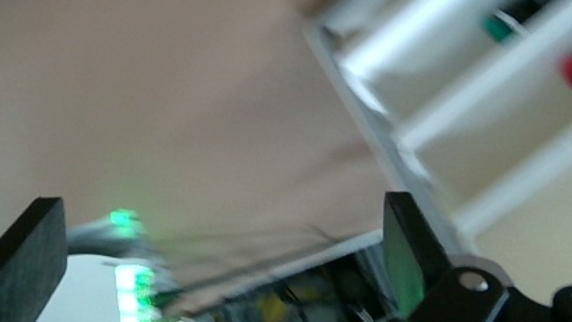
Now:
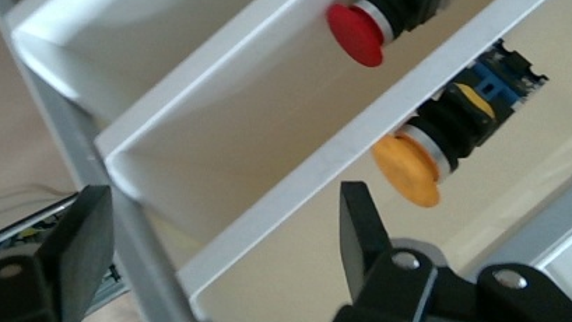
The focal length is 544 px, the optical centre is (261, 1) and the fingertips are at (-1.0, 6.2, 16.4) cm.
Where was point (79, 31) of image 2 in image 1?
[380, 75]
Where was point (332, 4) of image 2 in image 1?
[567, 58]
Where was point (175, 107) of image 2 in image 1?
[450, 124]
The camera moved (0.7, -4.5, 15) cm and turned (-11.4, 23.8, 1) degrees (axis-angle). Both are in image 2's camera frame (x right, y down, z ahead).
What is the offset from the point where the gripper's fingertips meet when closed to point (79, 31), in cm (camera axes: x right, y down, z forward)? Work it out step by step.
Same point in image 1: (380, 75)
Lens distortion: small
Without the rotation = (380, 75) rotated by (11.4, -23.8, -1) degrees = (150, -35)
Disparity in x = 150 - 79 = 71 px
Pixels from centre = 150 - 261 = -111 px
Depth = (focal length * move right - pixels from centre * move ahead) / disparity = (544 * 0.7 - (-111) * 15) / 71 = (380.8 - (-1665)) / 71 = 2045.8 / 71 = 28.8 cm
Right of the camera = (x - centre x) * depth / focal length = (79 - 261) * 28.8 / 544 = -9.6 cm
Down from the camera = (y - centre y) * depth / focal length = (31 - 1) * 28.8 / 544 = 1.6 cm
Offset = (right, down, depth) - fingertips = (-9.6, 1.6, 28.8) - (-1.0, 6.2, 16.4) = (-8.6, -4.6, 12.4) cm
Is that point where the fingertips would close? no
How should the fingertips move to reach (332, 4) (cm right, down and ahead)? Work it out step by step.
Same point in image 1: (567, 58)
Lens distortion: small
Without the rotation = (567, 58) rotated by (11.4, -23.8, -1) degrees = (313, -55)
Disparity in y = -55 - 4 = -59 px
Pixels from centre = -55 - 1 = -56 px
Depth = (focal length * move down - pixels from centre * move ahead) / disparity = (544 * (-4.5) - (-56) * 15) / (-59) = (-2448 - (-840)) / (-59) = -1608 / (-59) = 27.3 cm
Right of the camera = (x - centre x) * depth / focal length = (332 - 261) * 27.3 / 544 = 3.6 cm
Down from the camera = (y - centre y) * depth / focal length = (4 - 1) * 27.3 / 544 = 0.2 cm
Offset = (right, down, depth) - fingertips = (3.6, 0.2, 27.3) - (-1.0, 6.2, 16.4) = (4.6, -6.0, 10.9) cm
Is that point where the fingertips would close? no
